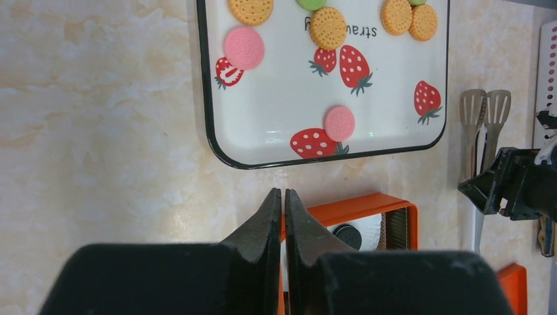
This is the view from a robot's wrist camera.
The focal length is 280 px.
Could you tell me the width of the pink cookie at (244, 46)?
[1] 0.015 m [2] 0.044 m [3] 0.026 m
2
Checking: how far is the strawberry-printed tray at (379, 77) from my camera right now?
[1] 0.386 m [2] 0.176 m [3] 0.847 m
1
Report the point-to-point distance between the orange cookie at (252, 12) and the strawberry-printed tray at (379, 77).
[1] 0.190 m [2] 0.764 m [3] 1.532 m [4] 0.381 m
1
